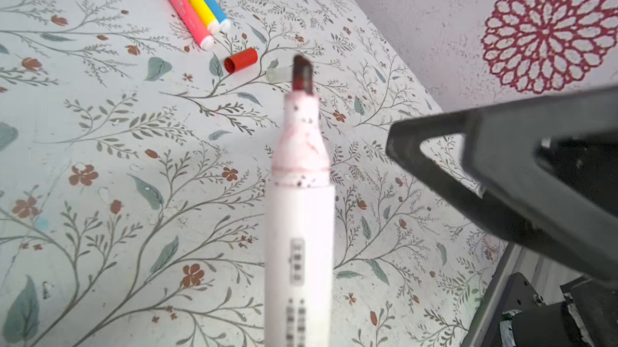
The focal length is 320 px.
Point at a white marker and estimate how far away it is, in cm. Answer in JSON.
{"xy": [301, 191], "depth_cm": 6.8}
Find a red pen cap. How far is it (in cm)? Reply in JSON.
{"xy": [246, 57], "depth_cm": 34.2}
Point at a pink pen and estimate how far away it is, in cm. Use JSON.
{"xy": [182, 6], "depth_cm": 33.5}
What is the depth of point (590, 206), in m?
0.08
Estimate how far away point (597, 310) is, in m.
0.26
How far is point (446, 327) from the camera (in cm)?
31.6
